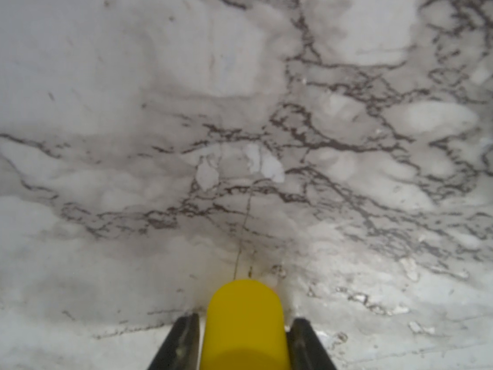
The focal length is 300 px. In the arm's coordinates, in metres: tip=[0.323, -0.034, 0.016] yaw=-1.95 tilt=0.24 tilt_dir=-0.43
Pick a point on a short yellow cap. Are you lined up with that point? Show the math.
Short yellow cap: at (243, 349)
Going straight down, the gripper lands at: (238, 329)
Error right in the image ≈ 0.001 m
Error up in the image ≈ 0.009 m, ignoring height (the point only appears below the landing spot because of the viewpoint)
Image right, in the arm's axes = (cos(yaw), sin(yaw)) = (cos(-1.95), sin(-1.95)) = (-0.370, -0.929)
Image up, in the arm's axes = (-sin(yaw), cos(yaw)) = (0.929, -0.370)
Move = error right × image right + error up × image up = 0.001 × (-0.370, -0.929) + 0.009 × (0.929, -0.370) = (0.008, -0.004) m
Goal = tip + move = (0.323, -0.034) + (0.008, -0.004) = (0.331, -0.038) m
Length of the move = √(0.008² + (-0.004)²) = 0.009 m
Lined up (within 0.02 m)? 0.009 < 0.02, so yes
